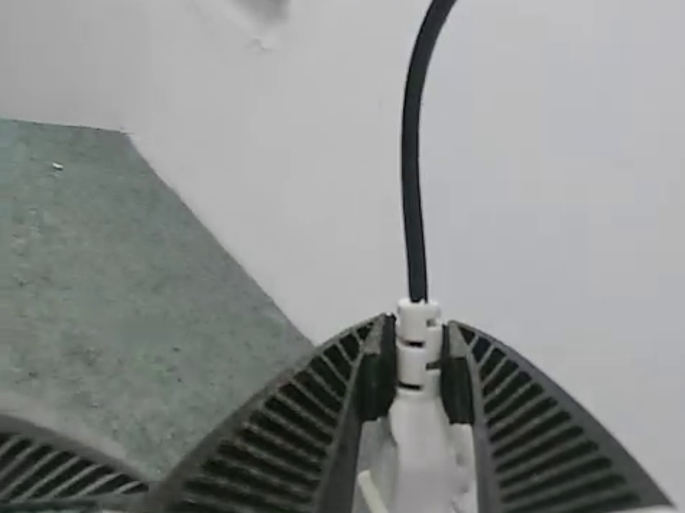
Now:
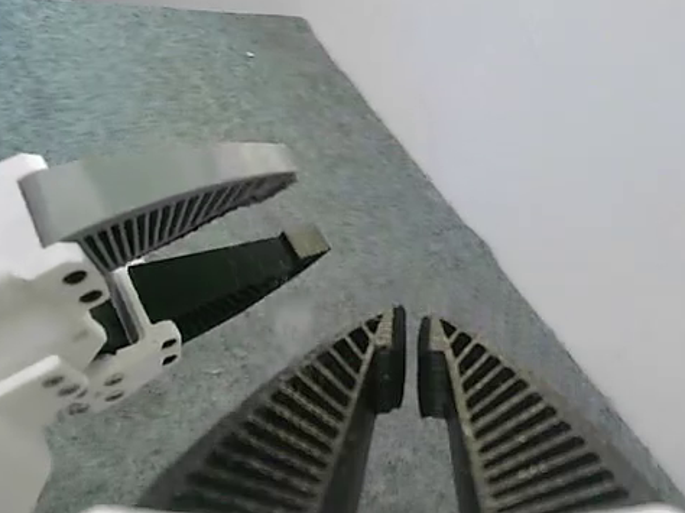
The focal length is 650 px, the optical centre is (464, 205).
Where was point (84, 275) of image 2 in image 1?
out of view
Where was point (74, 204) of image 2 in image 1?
out of view
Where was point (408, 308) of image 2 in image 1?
hidden
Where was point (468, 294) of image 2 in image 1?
hidden
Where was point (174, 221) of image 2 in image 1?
moved
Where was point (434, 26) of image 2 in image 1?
[272, 130]
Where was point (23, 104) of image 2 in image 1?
out of view
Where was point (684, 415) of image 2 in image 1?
hidden
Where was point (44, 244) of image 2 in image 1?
out of view
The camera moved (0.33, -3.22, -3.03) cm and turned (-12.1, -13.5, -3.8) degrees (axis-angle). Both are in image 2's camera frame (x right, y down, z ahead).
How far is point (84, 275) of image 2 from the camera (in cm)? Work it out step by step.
Match in image 1: out of view, so can't triangulate
Depth by eye ≈ 14.4 cm
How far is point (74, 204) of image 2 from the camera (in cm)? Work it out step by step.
Match in image 1: out of view, so can't triangulate
Depth by eye ≈ 13.9 cm
